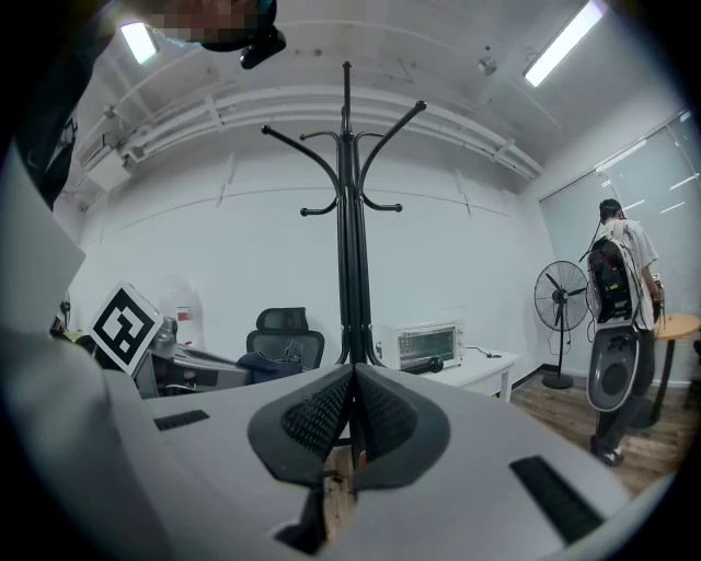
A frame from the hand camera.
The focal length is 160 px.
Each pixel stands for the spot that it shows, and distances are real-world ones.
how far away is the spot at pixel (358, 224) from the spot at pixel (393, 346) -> 0.69 m or so.
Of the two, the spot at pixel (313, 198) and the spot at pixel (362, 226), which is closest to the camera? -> The spot at pixel (362, 226), by the look of it.
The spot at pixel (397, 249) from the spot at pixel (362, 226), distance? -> I'd say 1.14 m.
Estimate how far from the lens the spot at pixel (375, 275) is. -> That's 1.30 m.
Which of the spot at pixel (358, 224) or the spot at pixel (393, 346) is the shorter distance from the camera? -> The spot at pixel (358, 224) is closer.
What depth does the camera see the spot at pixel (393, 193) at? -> The camera is 1.47 m from the spot at pixel (393, 193).
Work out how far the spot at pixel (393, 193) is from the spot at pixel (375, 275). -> About 0.86 m apart.
